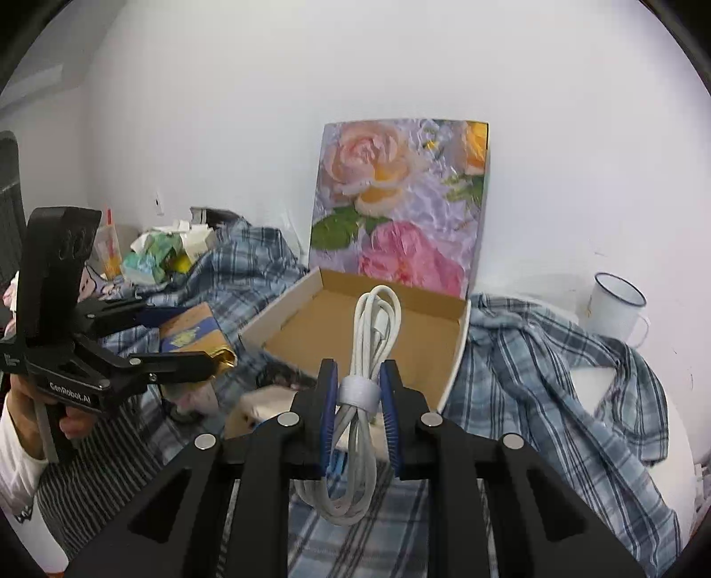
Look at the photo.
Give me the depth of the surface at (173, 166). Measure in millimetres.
742 mm
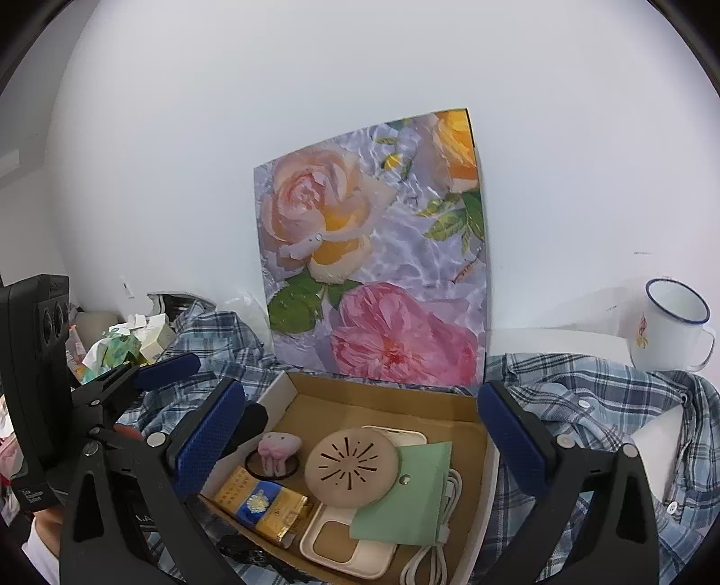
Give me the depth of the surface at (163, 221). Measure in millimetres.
532 mm
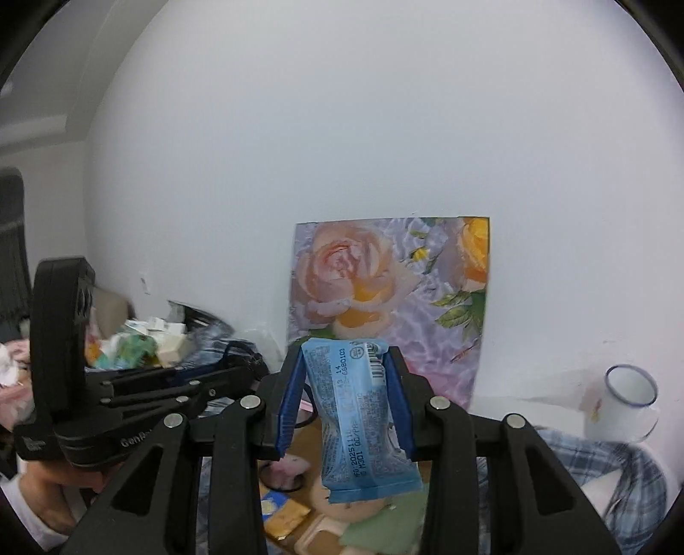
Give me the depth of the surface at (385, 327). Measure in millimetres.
344 mm
